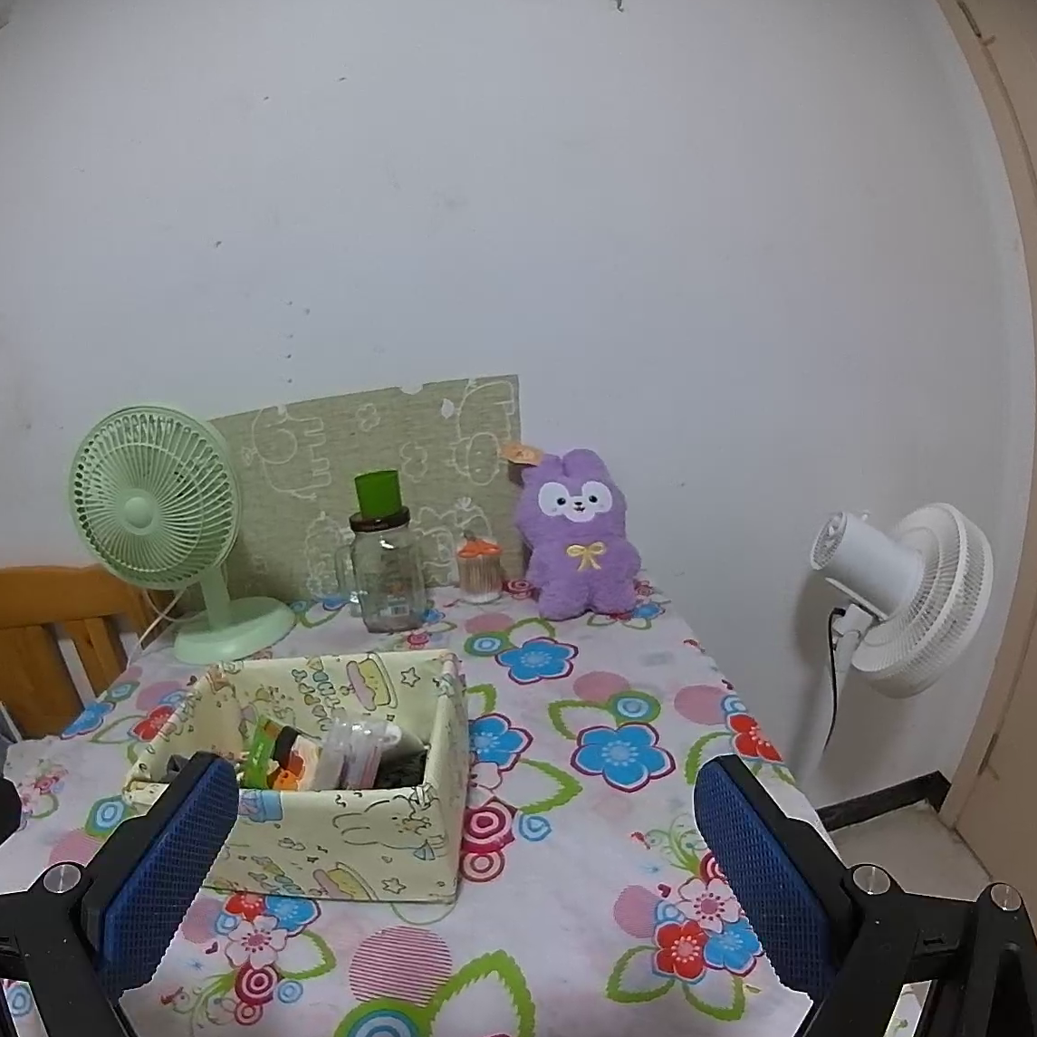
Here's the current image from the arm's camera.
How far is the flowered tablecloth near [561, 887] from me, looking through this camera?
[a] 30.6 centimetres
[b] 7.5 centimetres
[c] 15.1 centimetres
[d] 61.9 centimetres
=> a
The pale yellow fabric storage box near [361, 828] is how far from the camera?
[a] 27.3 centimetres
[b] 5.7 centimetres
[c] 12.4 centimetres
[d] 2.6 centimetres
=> a
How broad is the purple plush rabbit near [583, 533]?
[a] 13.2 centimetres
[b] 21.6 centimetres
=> a
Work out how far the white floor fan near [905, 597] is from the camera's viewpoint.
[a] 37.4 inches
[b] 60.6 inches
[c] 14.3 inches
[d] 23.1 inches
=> d
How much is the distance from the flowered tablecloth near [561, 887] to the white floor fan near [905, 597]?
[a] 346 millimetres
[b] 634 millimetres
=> b
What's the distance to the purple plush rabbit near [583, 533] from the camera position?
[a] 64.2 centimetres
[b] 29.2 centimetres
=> a
